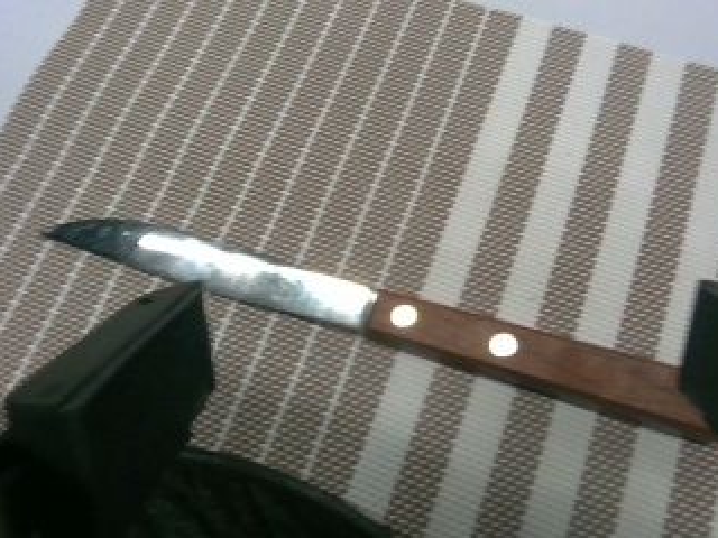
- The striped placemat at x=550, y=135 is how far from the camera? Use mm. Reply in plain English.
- The depth is 150 mm.
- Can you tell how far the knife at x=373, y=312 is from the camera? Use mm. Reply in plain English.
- About 131 mm.
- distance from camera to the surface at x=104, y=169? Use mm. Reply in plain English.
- Its depth is about 164 mm.
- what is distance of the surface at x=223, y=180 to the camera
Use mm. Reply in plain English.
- Maybe 158 mm.
